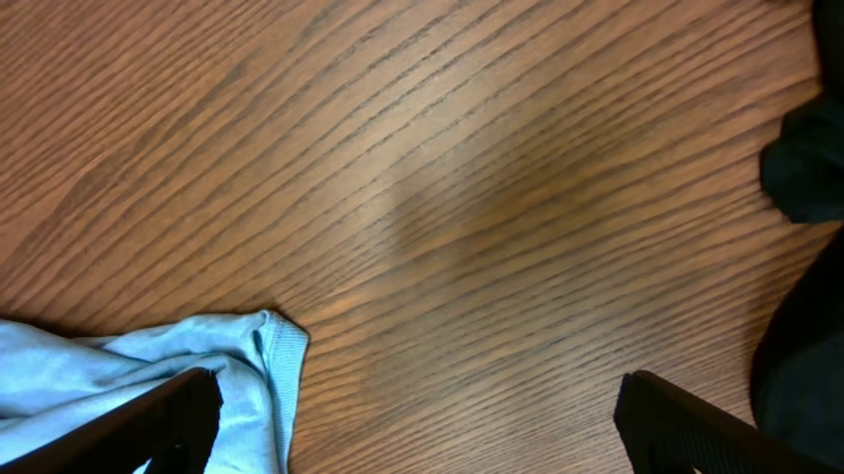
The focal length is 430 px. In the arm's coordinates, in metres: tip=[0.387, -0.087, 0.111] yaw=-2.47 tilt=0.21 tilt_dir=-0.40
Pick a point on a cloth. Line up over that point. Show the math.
Cloth: pixel (69, 377)
Where the gripper would land: (444, 248)
Gap right in the picture ≈ -0.195 m
Gap up in the picture ≈ -0.071 m
Picture right, in the arm's axes = (cos(yaw), sin(yaw)) = (cos(-2.47), sin(-2.47)) = (-0.783, -0.622)
Picture up, in the arm's axes = (-sin(yaw), cos(yaw)) = (0.622, -0.783)
Move = gap right × picture right + gap up × picture up = -0.195 × (-0.783, -0.622) + (-0.071) × (0.622, -0.783) = (0.109, 0.177) m
New position = tip + move = (0.387, -0.087) + (0.109, 0.177) = (0.496, 0.090) m
Distance to move = √(0.109² + 0.177²) = 0.208 m
Lined up already (within 0.02 m)? 0.208 ≥ 0.02, so no
